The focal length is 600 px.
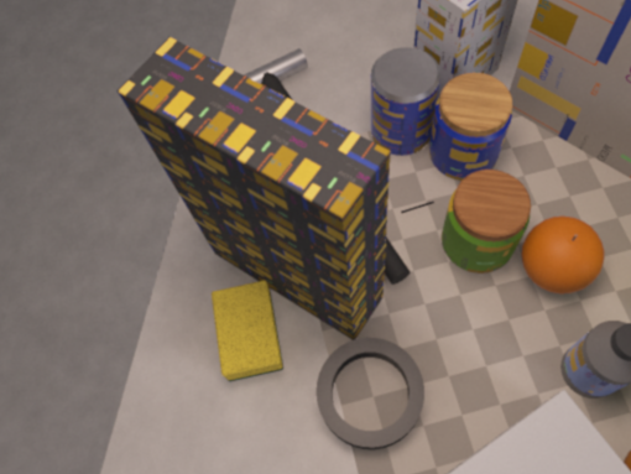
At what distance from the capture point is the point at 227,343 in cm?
60.7

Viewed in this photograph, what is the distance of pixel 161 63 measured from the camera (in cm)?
43.1

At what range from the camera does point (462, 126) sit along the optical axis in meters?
0.609

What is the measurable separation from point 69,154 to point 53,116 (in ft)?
0.459

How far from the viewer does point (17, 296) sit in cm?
146.7

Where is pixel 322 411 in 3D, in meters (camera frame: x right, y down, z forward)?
(0.007, 0.168, 0.578)

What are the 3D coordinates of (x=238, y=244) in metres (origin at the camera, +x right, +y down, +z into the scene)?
(-0.074, 0.007, 0.582)

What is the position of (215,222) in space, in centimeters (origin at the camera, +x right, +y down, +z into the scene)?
(-9.2, -1.4, 56.2)

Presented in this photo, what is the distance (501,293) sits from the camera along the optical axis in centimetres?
63.6

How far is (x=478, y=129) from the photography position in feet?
1.987

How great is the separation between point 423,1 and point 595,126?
0.771 ft

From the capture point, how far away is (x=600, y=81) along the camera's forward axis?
605 millimetres

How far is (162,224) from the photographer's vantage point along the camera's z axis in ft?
4.976

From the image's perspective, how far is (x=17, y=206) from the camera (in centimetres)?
157.5

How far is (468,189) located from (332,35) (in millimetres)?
339
